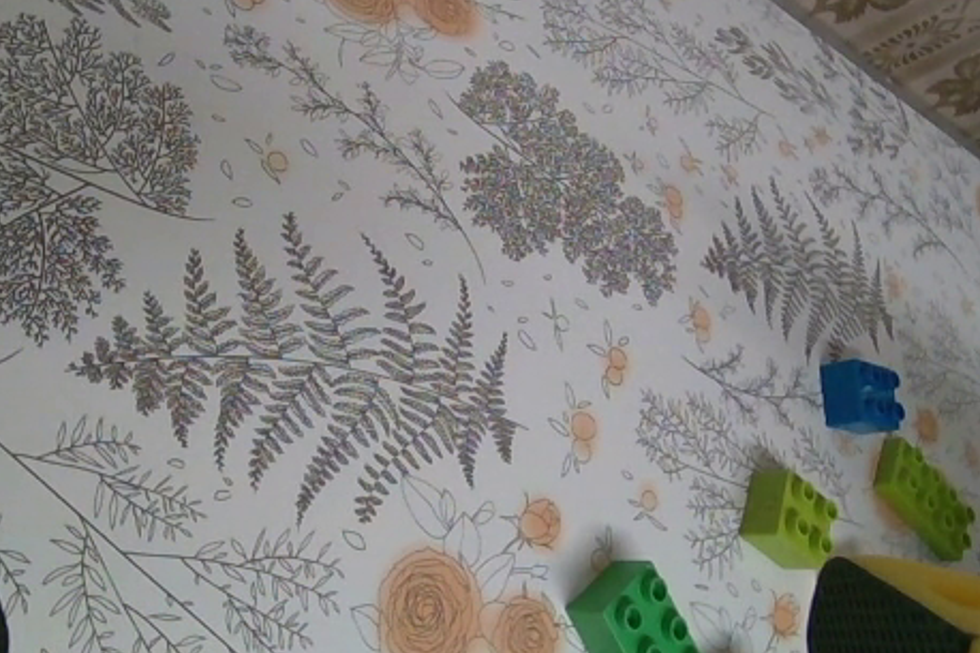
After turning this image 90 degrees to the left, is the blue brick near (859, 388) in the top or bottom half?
Top.

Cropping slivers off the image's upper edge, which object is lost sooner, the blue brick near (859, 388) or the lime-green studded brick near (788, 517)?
The blue brick.

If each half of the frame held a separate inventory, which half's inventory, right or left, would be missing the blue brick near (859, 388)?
Left.

